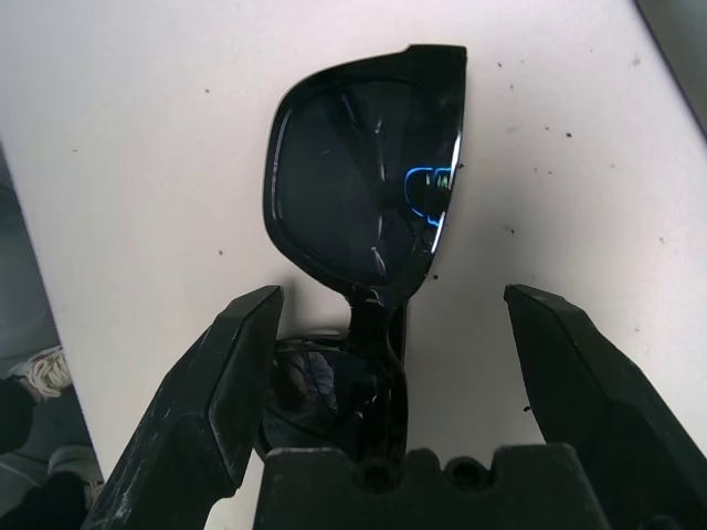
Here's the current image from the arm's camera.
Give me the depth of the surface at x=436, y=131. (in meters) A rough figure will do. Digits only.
0.11
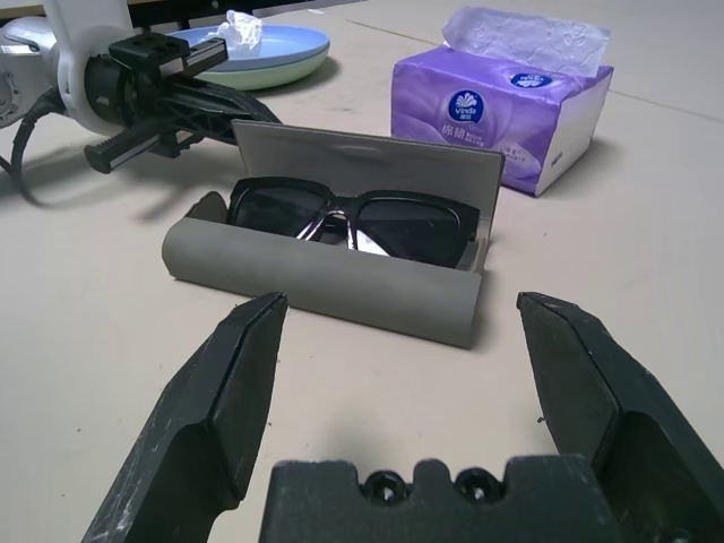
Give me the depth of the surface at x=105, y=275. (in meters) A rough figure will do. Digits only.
0.24
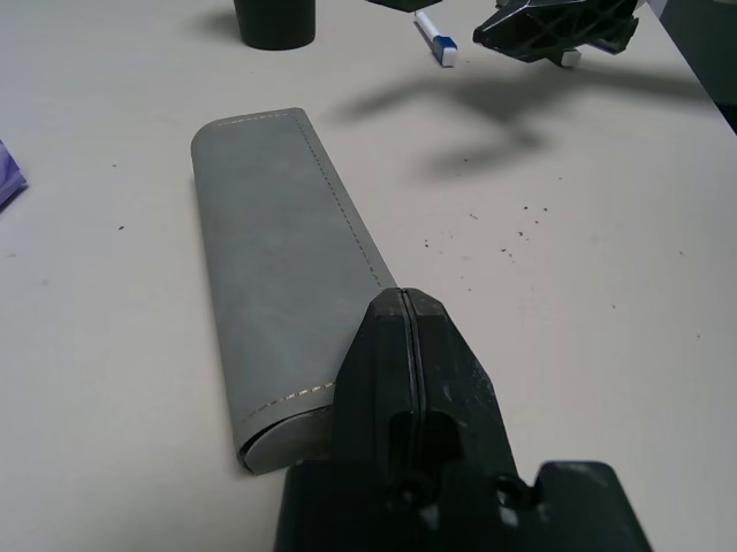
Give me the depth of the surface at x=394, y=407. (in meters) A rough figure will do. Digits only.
0.08
